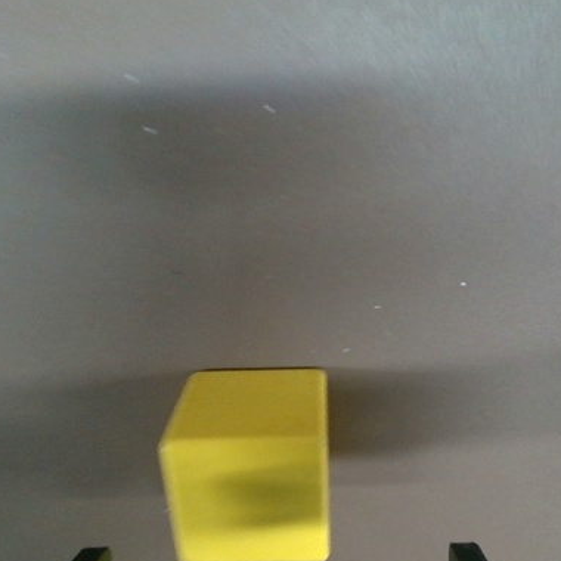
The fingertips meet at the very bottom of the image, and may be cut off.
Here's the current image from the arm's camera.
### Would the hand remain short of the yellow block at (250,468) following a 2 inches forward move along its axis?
No

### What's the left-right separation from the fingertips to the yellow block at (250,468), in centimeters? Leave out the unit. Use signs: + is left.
1.1

